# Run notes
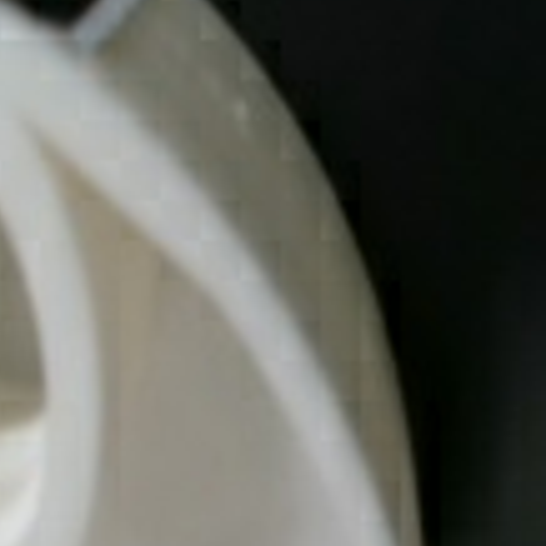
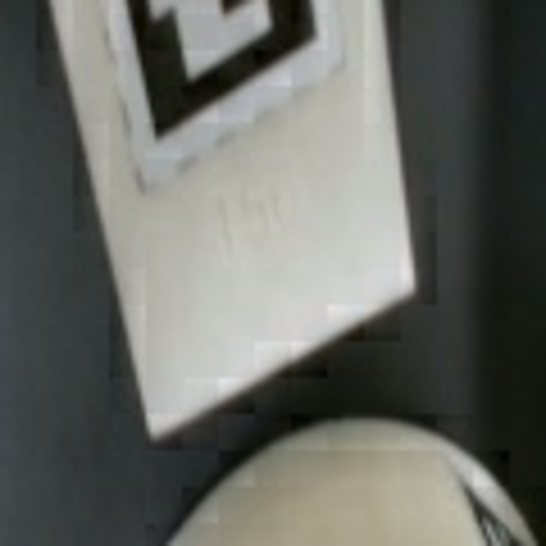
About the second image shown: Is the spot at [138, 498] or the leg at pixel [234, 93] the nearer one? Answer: The leg at pixel [234, 93] is closer to the camera.
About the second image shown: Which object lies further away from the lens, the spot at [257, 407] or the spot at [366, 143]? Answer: The spot at [257, 407], by depth.
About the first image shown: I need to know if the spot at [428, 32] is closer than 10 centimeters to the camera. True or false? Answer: true
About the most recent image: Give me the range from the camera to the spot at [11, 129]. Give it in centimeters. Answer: Looks like 11.3 centimeters.
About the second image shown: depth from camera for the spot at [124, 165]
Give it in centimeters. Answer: I'd estimate 8.3 centimeters.
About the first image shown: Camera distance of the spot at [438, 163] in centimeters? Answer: Roughly 8.7 centimeters from the viewpoint.
